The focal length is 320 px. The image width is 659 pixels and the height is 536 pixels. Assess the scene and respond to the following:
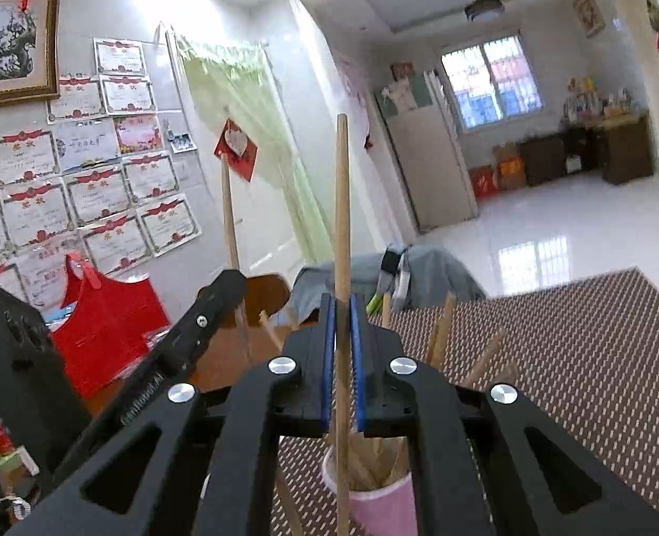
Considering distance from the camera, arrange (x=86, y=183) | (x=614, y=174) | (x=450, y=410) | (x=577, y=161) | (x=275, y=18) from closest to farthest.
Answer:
1. (x=450, y=410)
2. (x=86, y=183)
3. (x=275, y=18)
4. (x=614, y=174)
5. (x=577, y=161)

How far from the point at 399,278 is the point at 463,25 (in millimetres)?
4436

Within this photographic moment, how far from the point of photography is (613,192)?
2273 mm

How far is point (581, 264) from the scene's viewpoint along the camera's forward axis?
5.436ft

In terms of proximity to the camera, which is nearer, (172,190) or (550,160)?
(172,190)

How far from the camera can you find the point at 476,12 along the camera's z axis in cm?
224.9

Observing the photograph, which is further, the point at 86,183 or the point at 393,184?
the point at 393,184

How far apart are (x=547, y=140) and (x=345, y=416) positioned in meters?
4.361

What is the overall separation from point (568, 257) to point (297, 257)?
189.2 cm

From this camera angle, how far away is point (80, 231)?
85.1 centimetres

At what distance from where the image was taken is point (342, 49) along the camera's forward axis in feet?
8.692

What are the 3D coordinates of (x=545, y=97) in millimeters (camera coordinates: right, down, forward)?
(2902, -2164, 3180)

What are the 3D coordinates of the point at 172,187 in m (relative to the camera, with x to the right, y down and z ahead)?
(-0.672, -0.323, 1.236)

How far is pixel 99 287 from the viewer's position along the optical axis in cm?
72.0

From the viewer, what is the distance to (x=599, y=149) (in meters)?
2.456

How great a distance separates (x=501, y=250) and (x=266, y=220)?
1828mm

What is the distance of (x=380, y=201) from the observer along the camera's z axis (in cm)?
243.3

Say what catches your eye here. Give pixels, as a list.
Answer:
- pink cup [383,502]
- dotted brown worktop [604,370]
